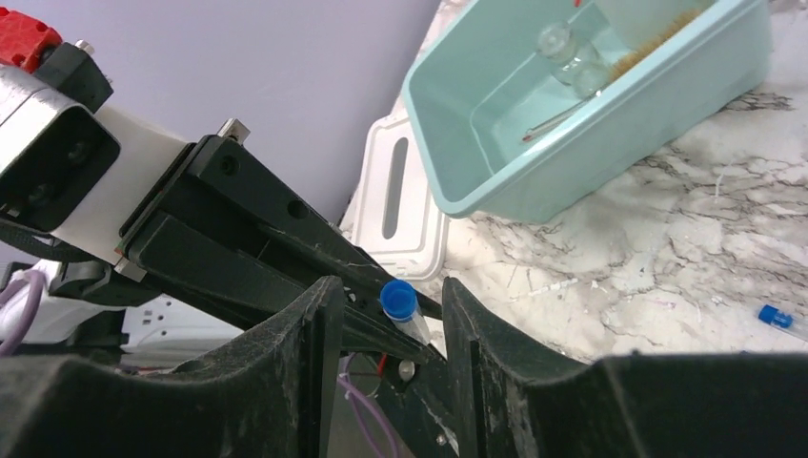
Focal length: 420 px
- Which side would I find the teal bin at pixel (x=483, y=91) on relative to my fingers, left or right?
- right
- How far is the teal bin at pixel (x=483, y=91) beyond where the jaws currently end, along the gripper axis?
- Roughly 38.0 centimeters ahead of the tips.
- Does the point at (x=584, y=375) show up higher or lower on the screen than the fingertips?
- In the picture, the point at (x=584, y=375) appears lower than the fingertips.
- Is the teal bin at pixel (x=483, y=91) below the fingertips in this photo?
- No.
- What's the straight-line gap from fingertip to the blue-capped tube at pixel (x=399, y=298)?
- 0.6 centimeters.
